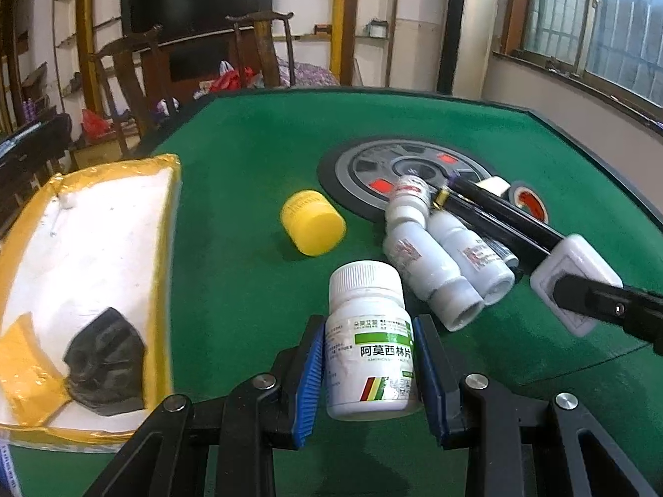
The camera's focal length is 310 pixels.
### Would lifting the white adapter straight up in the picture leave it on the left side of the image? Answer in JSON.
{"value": "no"}

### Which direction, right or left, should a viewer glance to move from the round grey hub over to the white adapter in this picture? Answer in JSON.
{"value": "right"}

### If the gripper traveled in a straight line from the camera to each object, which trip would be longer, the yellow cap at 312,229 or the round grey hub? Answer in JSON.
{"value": "the round grey hub"}

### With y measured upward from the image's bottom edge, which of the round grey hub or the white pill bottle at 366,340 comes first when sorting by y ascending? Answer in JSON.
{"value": "the white pill bottle"}

